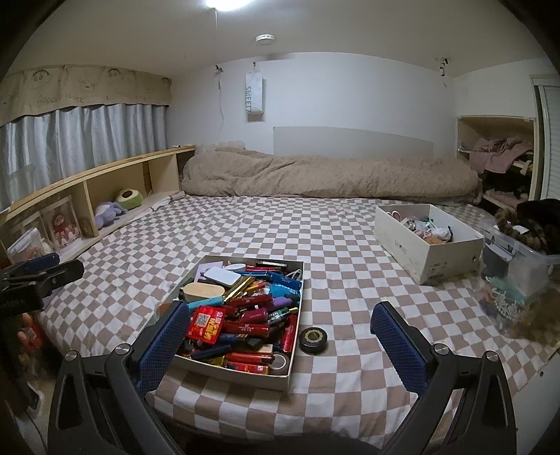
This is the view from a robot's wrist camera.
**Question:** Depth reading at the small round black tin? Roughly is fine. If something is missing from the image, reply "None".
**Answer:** about 306 mm

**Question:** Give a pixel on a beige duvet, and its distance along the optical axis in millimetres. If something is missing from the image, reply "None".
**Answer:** (x=325, y=176), 1024 mm

